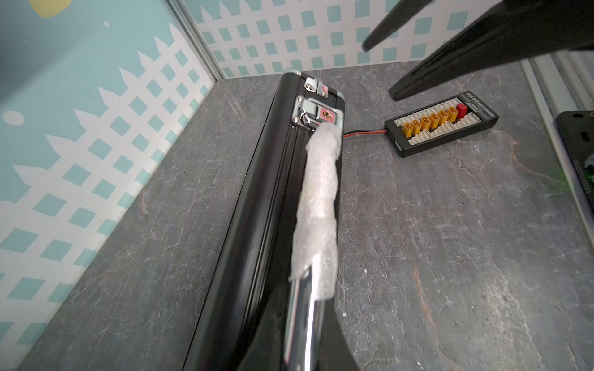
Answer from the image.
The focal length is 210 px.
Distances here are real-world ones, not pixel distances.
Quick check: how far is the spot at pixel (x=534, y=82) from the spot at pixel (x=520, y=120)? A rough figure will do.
3 inches.
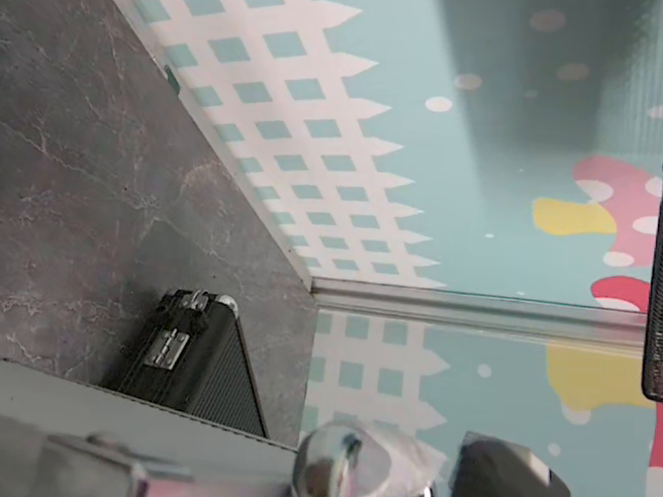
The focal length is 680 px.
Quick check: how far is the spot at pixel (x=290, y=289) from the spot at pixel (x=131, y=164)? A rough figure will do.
15 inches.
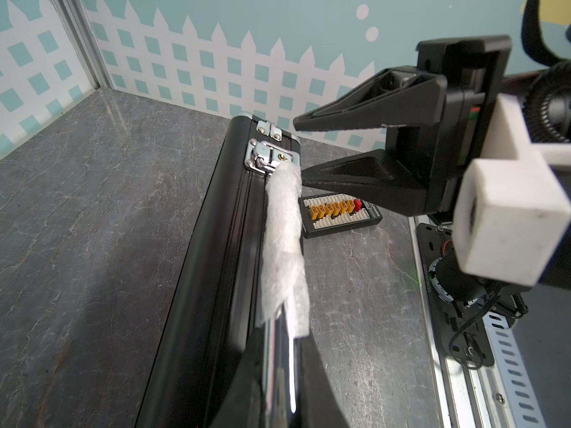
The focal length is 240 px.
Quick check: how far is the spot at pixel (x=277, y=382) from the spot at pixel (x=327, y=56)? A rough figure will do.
21 inches.
